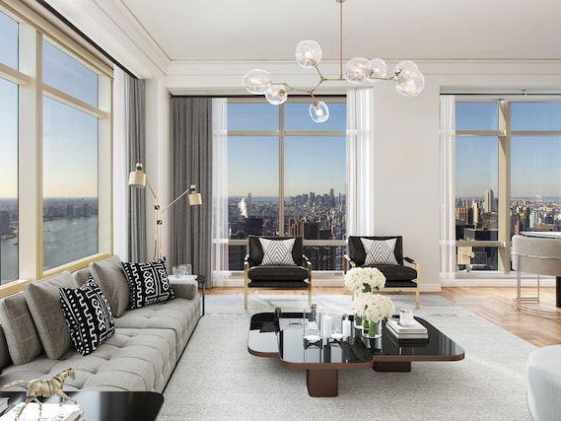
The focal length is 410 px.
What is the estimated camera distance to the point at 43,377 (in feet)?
7.03

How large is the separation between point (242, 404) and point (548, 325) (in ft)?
11.6

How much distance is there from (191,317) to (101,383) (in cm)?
169

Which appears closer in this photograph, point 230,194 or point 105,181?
point 105,181

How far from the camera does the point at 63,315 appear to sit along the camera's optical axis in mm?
2524

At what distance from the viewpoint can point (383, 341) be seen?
3050mm

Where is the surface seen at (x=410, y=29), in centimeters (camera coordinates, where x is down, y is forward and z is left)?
(-203, 459, -145)

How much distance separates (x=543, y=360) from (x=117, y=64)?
486 centimetres

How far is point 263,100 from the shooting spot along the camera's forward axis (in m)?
6.32

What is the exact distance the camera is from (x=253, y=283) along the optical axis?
4.90 meters

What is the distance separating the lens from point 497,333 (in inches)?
159

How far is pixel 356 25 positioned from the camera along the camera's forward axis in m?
4.49

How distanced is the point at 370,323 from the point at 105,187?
3.63 meters

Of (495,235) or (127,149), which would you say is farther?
(495,235)

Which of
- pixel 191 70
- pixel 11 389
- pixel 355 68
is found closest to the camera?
pixel 11 389

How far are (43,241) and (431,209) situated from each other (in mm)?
4785

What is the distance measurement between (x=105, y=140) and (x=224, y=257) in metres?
2.43

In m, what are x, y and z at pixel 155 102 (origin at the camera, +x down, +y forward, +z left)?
(-1.46, 5.53, 1.69)

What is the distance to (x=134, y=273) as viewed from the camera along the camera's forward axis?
360 cm

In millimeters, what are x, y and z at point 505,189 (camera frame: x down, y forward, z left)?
(-329, 6521, -3562)

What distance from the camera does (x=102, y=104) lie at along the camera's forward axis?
4988 mm

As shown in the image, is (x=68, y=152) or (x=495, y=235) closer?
(x=68, y=152)

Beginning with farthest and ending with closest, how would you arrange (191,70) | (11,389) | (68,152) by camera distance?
(191,70), (68,152), (11,389)
